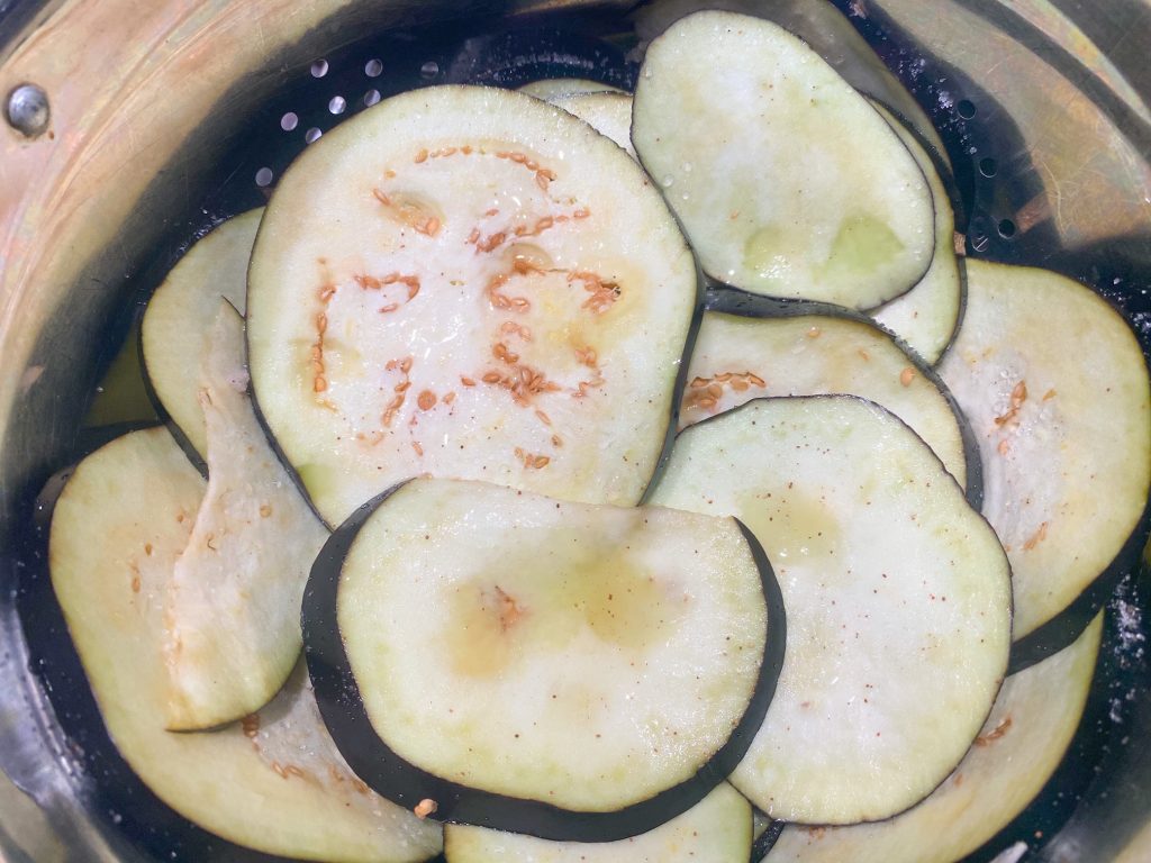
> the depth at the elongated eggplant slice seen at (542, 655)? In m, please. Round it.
~0.21 meters
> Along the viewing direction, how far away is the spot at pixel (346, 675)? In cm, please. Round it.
~21 centimeters
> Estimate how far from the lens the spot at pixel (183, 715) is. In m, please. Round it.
~0.22 meters
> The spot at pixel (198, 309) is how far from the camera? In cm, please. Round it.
~24 centimeters
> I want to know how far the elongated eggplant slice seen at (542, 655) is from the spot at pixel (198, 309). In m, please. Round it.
~0.11 meters
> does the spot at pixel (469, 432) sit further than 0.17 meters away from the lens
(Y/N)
Y
